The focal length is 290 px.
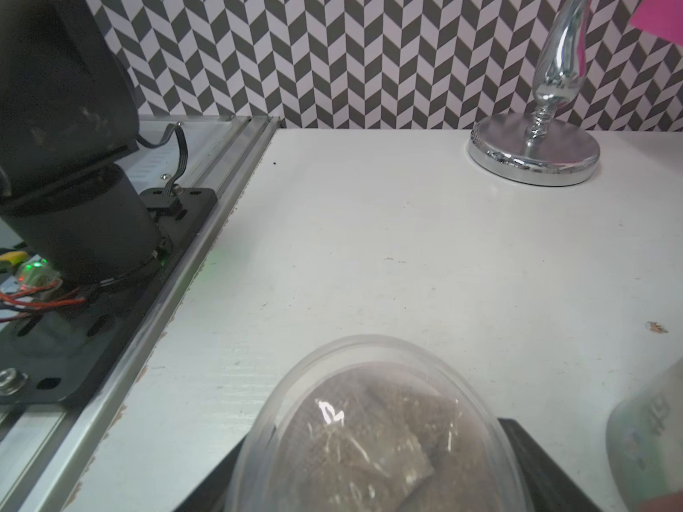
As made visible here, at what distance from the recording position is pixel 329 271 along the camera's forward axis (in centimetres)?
23.1

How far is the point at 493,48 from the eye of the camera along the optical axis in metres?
0.355

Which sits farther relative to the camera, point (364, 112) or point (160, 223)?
point (364, 112)

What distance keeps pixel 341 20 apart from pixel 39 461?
0.446 meters

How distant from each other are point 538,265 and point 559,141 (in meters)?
0.213

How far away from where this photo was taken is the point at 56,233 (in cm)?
17.7

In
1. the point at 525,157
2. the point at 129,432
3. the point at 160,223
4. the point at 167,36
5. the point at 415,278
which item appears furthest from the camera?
the point at 167,36

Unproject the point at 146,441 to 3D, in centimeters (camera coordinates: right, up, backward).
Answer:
(-10.0, -9.0, -15.4)

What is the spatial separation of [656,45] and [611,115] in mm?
78

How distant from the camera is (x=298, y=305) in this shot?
0.209 m

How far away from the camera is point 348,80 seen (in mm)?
399

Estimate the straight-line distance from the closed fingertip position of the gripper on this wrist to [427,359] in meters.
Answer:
0.088

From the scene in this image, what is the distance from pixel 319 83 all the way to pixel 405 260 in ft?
0.977

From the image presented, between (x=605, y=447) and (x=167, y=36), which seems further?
(x=167, y=36)

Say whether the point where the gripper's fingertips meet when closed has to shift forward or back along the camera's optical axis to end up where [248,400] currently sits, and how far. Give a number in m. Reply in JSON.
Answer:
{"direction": "forward", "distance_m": 0.072}

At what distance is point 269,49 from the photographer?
15.52 inches

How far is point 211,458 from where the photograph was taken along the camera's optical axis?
0.146 m

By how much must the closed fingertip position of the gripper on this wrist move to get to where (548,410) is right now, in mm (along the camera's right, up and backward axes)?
(101, -26, -54)

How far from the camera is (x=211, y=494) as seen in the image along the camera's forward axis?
64mm

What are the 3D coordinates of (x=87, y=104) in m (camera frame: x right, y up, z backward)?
(-0.128, 0.072, -0.161)

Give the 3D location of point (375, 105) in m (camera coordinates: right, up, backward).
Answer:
(0.052, 0.201, -0.413)

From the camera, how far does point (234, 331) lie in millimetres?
198

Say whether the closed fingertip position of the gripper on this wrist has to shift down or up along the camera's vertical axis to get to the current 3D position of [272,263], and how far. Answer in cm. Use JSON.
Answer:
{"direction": "up", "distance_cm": 4.8}

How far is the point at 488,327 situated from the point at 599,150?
0.301 m

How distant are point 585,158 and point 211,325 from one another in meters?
0.412

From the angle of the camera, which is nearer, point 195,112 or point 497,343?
point 497,343

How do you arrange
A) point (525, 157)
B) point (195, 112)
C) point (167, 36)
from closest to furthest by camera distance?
1. point (525, 157)
2. point (167, 36)
3. point (195, 112)
